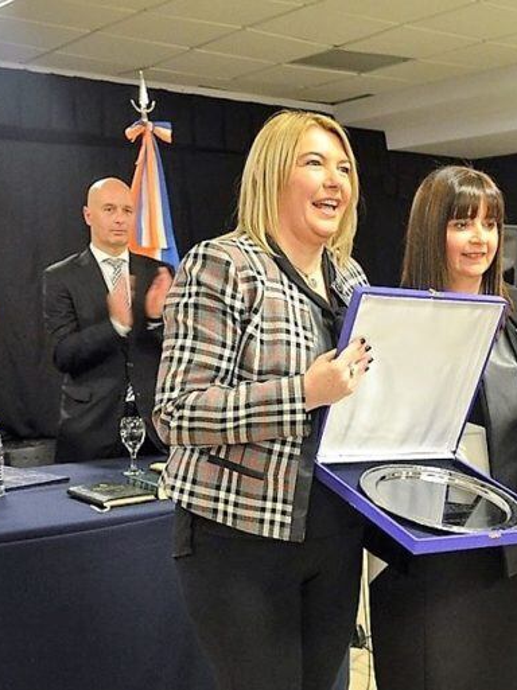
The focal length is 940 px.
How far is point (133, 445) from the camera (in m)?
2.670
